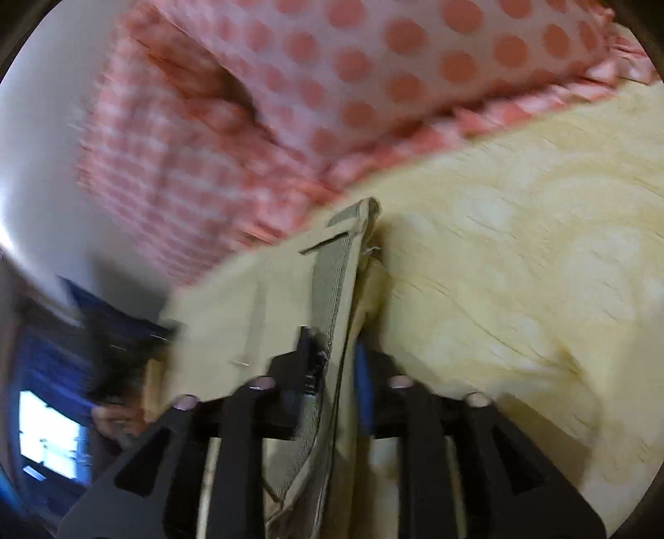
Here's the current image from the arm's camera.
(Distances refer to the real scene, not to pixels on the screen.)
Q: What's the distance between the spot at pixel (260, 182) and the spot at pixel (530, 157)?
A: 0.274m.
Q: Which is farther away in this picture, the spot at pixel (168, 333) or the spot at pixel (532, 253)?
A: The spot at pixel (168, 333).
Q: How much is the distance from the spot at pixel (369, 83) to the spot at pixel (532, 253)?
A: 0.153m.
